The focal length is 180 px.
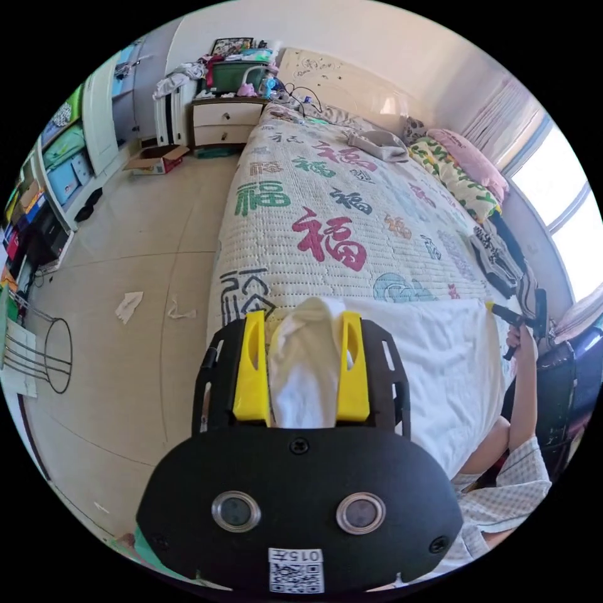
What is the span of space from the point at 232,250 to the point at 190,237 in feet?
2.354

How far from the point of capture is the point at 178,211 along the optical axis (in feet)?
2.417

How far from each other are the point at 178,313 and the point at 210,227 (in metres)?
0.452

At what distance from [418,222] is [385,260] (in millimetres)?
230

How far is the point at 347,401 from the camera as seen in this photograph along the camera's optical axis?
0.065 m

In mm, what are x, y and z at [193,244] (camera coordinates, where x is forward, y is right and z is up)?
(691, -511, 289)

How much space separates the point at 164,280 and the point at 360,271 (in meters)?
0.769

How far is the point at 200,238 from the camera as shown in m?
0.710

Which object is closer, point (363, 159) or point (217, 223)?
point (363, 159)

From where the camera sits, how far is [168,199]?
0.754 m

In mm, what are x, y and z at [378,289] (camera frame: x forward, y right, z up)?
(238, 106, 25)

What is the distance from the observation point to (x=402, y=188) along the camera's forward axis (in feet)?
1.445

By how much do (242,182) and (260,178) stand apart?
35mm

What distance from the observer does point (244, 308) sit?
17.7cm

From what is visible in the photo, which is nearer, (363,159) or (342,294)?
(342,294)

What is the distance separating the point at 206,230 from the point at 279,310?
80.3cm

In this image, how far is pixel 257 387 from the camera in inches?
2.76

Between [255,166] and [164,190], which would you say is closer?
[255,166]

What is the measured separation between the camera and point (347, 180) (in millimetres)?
348

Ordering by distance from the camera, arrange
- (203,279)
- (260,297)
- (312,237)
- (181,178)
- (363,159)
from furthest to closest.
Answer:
(181,178), (203,279), (363,159), (312,237), (260,297)

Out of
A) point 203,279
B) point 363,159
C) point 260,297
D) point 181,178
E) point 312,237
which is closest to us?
point 260,297

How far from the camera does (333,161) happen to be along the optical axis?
396 millimetres

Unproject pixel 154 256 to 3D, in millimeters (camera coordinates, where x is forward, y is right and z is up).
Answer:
(622, -700, 235)
